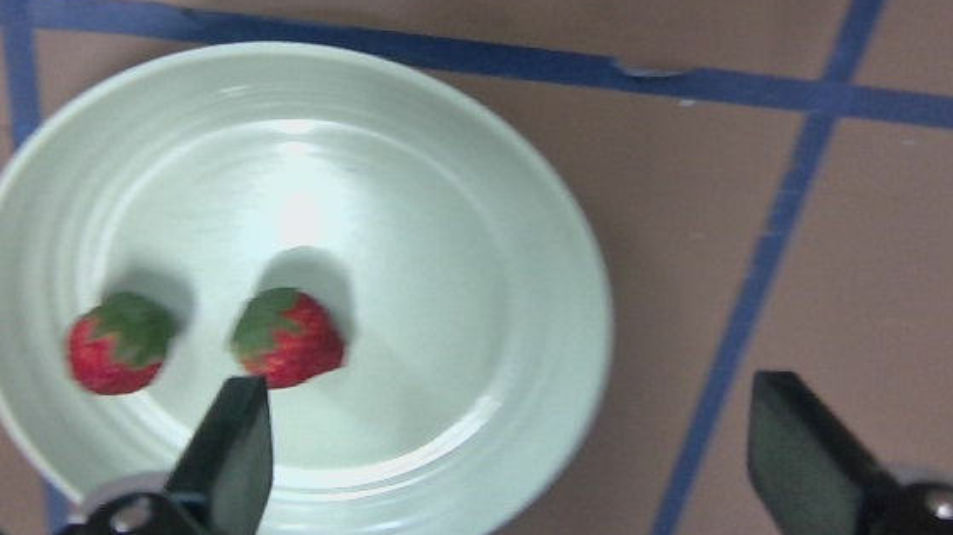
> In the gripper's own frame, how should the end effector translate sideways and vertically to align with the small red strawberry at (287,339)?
Go 2.5 inches to the left and 0.8 inches down.
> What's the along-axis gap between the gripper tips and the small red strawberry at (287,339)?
Around 3.1 inches forward.
